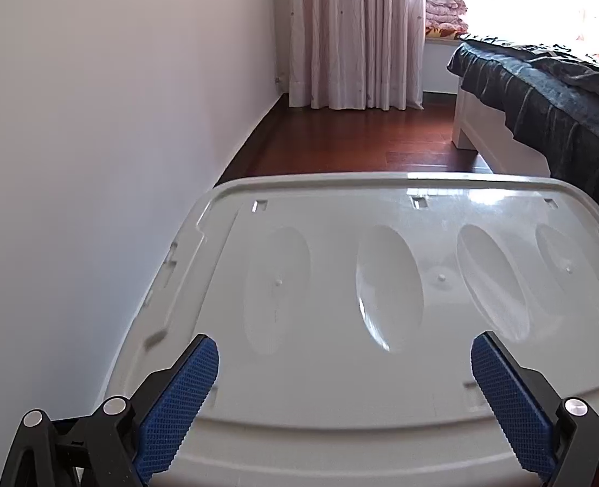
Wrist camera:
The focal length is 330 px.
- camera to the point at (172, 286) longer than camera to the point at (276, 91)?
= No
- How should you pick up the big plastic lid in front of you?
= Grip it firmly by the rim.
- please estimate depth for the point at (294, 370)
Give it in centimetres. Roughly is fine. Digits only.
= 27
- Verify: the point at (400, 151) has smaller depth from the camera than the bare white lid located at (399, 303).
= No
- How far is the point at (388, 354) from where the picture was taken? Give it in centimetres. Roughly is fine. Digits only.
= 27
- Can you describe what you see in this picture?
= A large pale plastic lid with oval indentations sits in front of two gripper fingers, beside a plain wall, with a wooden floor, a curtain and part of a bed in the background.
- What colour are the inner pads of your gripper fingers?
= The pads are blue.
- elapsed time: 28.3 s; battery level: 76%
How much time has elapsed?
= 28.3 s
